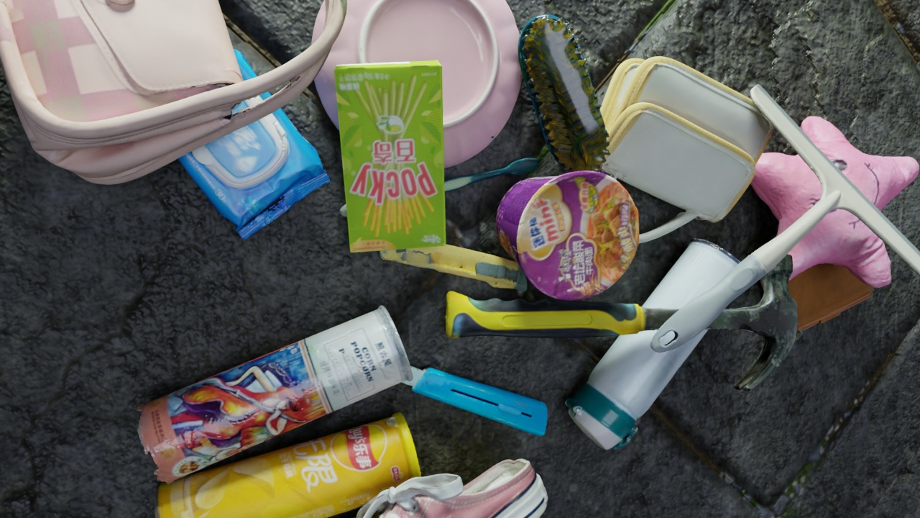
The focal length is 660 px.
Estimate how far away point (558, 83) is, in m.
0.567
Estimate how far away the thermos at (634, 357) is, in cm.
66.0
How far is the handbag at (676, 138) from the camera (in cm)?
64.5
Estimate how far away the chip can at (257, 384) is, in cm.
55.8
